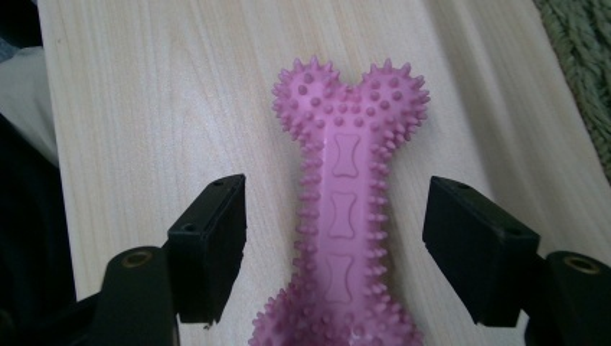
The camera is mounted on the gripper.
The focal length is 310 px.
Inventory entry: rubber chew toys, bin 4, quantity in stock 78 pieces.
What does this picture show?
A pink, spiky rubber toy lies on a pale wood surface between the two black fingers of a gripper, with a bit of green textured material at the upper right.

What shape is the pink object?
It is shaped like a bone.

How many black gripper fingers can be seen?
Two gripper fingers

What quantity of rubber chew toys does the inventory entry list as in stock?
78 pieces

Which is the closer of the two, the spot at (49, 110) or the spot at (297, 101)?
the spot at (297, 101)

